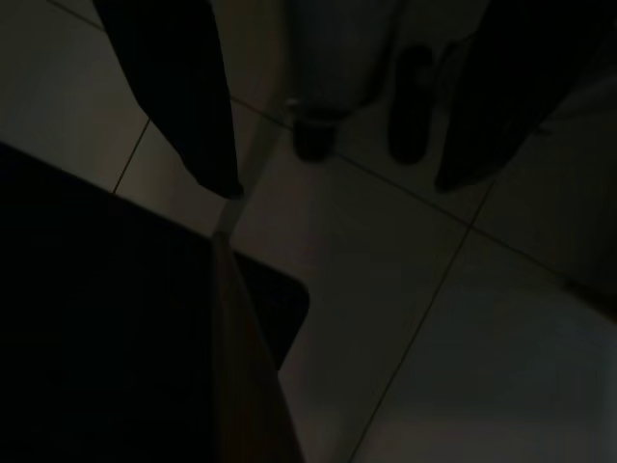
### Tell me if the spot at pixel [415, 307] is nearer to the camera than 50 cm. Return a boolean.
false

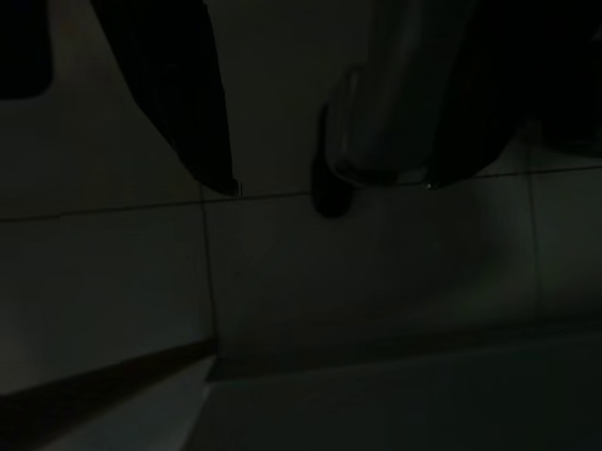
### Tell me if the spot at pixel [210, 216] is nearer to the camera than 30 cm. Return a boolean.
false

